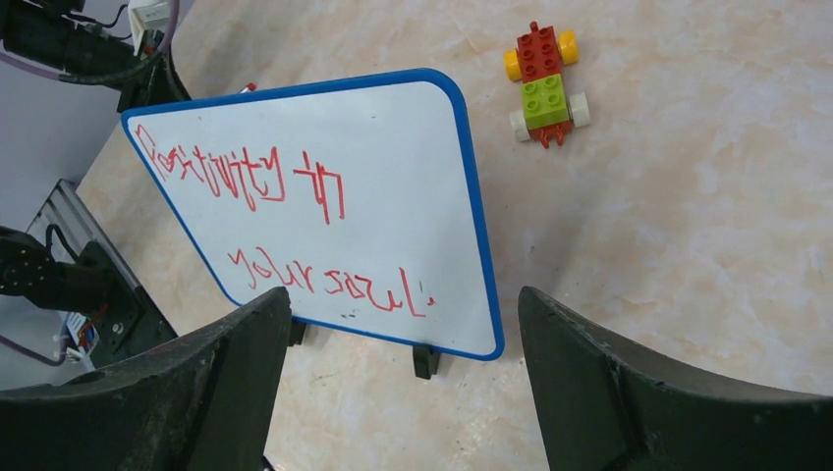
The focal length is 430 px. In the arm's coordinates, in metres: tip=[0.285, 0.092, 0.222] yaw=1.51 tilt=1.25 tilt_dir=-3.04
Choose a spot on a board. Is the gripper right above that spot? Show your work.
Board: pixel (316, 174)
Where the gripper would land: (525, 349)
Error right in the image ~ -0.098 m
Error up in the image ~ 0.103 m
Image right, in the arm's axes = (cos(yaw), sin(yaw)) = (cos(1.51), sin(1.51)) = (0.061, 0.998)
Image up, in the arm's axes = (-sin(yaw), cos(yaw)) = (-0.998, 0.061)
Move = error right * image right + error up * image up = -0.098 * (0.061, 0.998) + 0.103 * (-0.998, 0.061) = (-0.109, -0.092) m
Target = tip + move = (0.285, 0.092) + (-0.109, -0.092) = (0.176, 0.000) m
Distance to move = sqrt((-0.109)**2 + (-0.092)**2) = 0.143 m
Lined up (within 0.02 m)? 0.143 >= 0.02, so no
